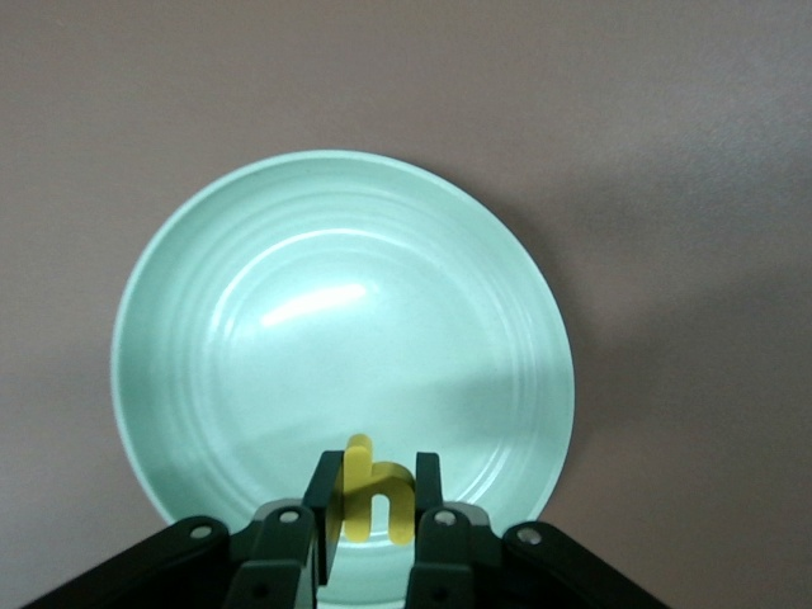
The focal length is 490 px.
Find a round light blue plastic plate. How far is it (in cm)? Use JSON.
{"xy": [331, 294], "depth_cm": 22.2}
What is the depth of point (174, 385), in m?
0.230
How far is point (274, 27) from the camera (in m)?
0.218
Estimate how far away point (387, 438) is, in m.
0.227
